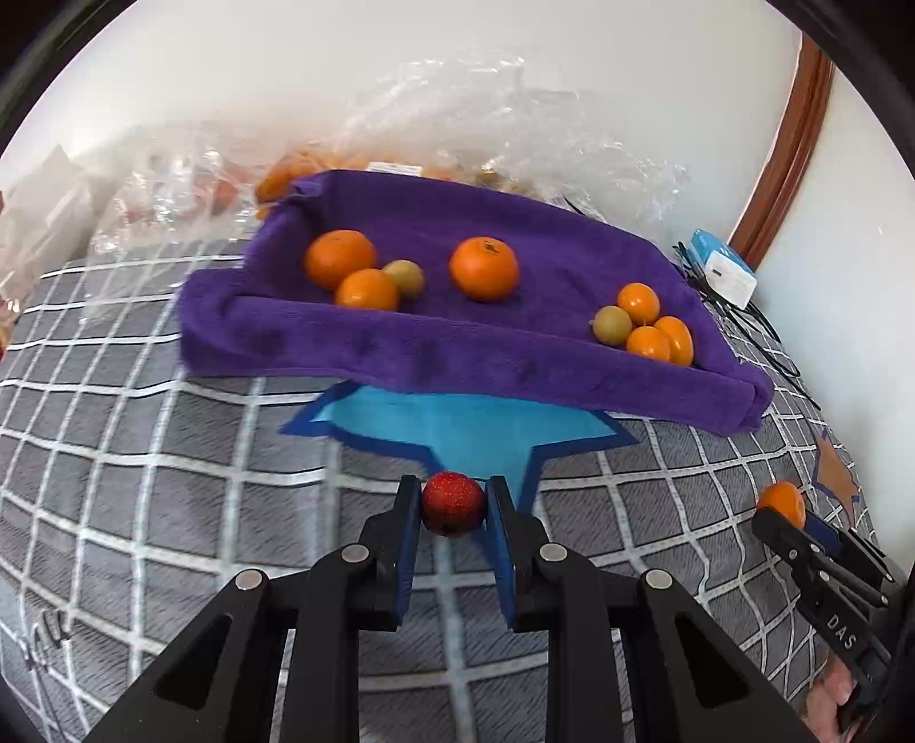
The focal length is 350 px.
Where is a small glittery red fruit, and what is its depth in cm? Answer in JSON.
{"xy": [453, 503], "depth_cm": 10.9}
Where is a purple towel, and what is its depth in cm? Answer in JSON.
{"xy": [458, 349], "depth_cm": 15.1}
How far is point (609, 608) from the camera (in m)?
0.063
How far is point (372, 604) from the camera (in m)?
0.065
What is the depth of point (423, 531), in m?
0.126
